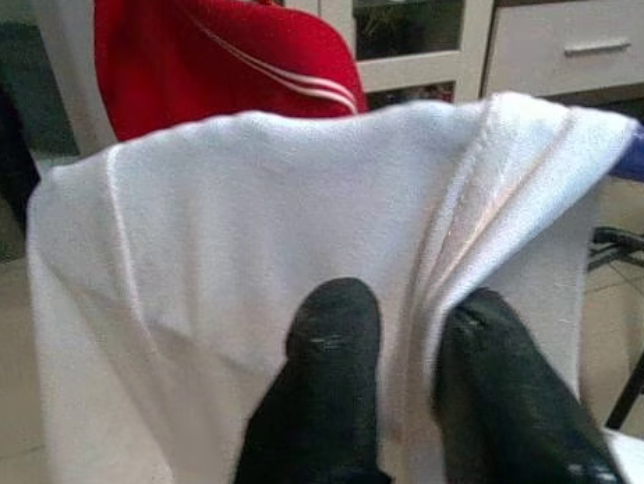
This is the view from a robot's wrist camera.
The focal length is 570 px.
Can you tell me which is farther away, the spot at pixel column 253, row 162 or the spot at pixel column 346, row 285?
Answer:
The spot at pixel column 253, row 162
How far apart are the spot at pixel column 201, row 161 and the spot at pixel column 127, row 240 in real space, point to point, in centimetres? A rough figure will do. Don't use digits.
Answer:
Three centimetres
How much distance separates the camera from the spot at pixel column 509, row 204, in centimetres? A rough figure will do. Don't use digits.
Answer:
Nine centimetres
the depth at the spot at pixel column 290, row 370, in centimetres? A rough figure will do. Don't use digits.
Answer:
Seven centimetres
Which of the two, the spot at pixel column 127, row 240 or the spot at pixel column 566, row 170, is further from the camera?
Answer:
The spot at pixel column 127, row 240
